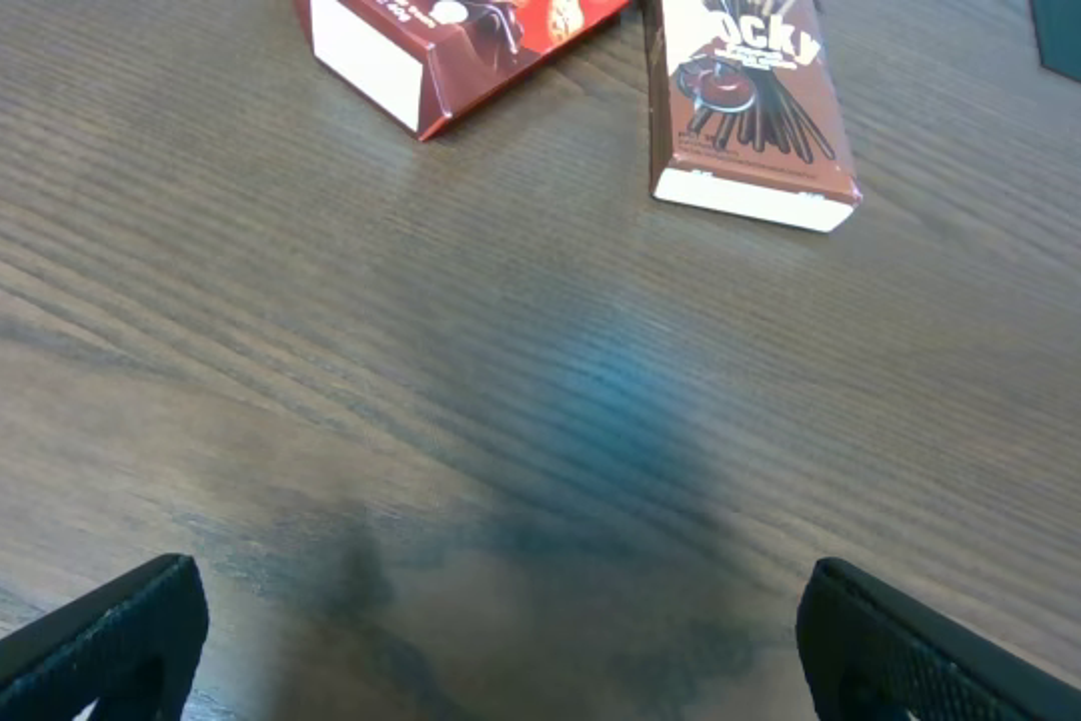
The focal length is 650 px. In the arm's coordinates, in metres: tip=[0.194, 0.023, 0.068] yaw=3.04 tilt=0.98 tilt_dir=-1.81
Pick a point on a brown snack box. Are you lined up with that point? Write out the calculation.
Brown snack box: at (753, 157)
Spot straight below the gripper: (427, 646)
Error right in the image ≈ 0.107 m
Error up in the image ≈ 0.167 m
Image right, in the arm's axes = (cos(yaw), sin(yaw)) = (cos(3.04), sin(3.04)) = (-0.995, 0.101)
Image up, in the arm's axes = (-sin(yaw), cos(yaw)) = (-0.101, -0.995)
Move = error right · image right + error up · image up = 0.107 · (-0.995, 0.101) + 0.167 · (-0.101, -0.995) = (-0.123, -0.155) m
Target = tip + move = (0.194, 0.023) + (-0.123, -0.155) = (0.071, -0.132) m
Distance to move = √((-0.123)² + (-0.155)²) = 0.198 m
Lined up (within 0.02 m)? 0.198 ≥ 0.02, so no
